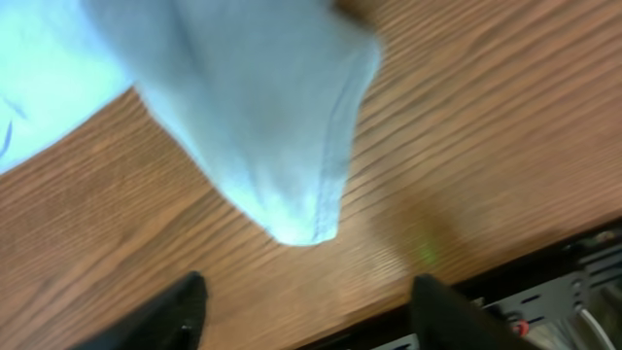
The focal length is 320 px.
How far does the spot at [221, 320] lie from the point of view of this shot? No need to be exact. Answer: 0.27 m
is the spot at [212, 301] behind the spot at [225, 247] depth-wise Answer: yes
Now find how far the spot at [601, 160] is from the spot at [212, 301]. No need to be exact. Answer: 0.30 m
